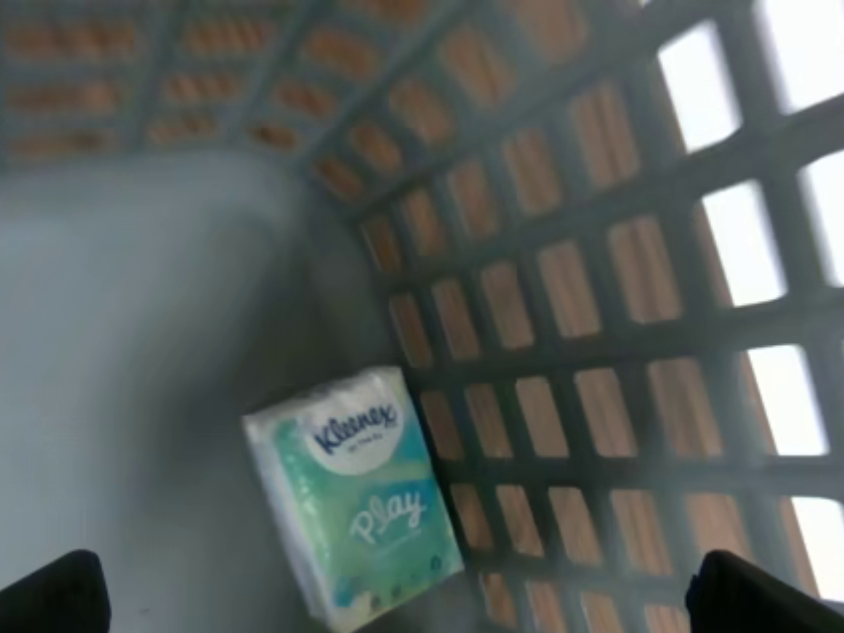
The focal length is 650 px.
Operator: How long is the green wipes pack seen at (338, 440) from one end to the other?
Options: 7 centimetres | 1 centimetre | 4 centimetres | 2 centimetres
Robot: 7 centimetres
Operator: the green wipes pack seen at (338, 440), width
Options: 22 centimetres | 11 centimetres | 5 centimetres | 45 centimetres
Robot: 5 centimetres
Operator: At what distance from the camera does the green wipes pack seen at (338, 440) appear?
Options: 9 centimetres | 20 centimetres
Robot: 20 centimetres
